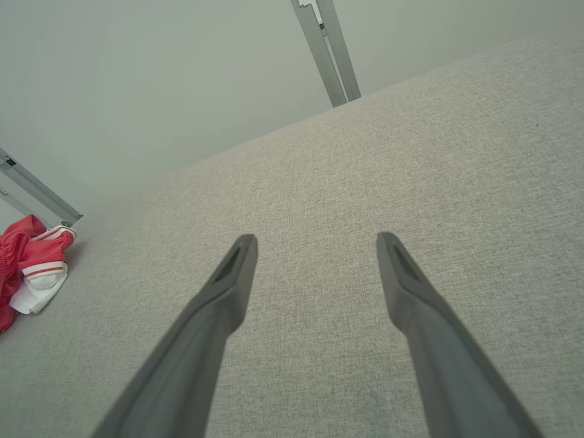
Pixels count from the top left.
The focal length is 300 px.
The spot at (x=393, y=101) lies at roughly 0.38 metres from the camera.
The camera is separated from the spot at (x=372, y=145) by 0.32 metres.
Comparing the spot at (x=78, y=407) with the spot at (x=198, y=138), the nearer to the camera is the spot at (x=78, y=407).
The distance from the camera to the spot at (x=289, y=250) is 0.27 metres.
The depth of the spot at (x=165, y=64) is 0.71 metres.
The photo places the spot at (x=456, y=86) at a depth of 0.34 metres.
The vector from the spot at (x=289, y=250) to the spot at (x=393, y=101) has a length of 0.25 metres.
